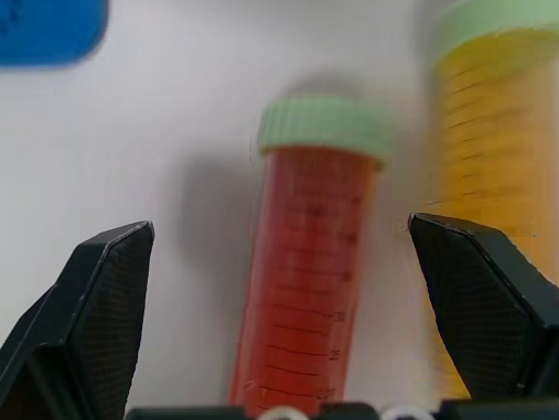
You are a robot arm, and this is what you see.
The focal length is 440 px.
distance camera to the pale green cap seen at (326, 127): 10.6 centimetres.
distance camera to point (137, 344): 8.5 centimetres.
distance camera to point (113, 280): 7.4 centimetres.
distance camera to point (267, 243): 10.8 centimetres.
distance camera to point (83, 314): 6.3 centimetres.
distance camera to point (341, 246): 10.6 centimetres.
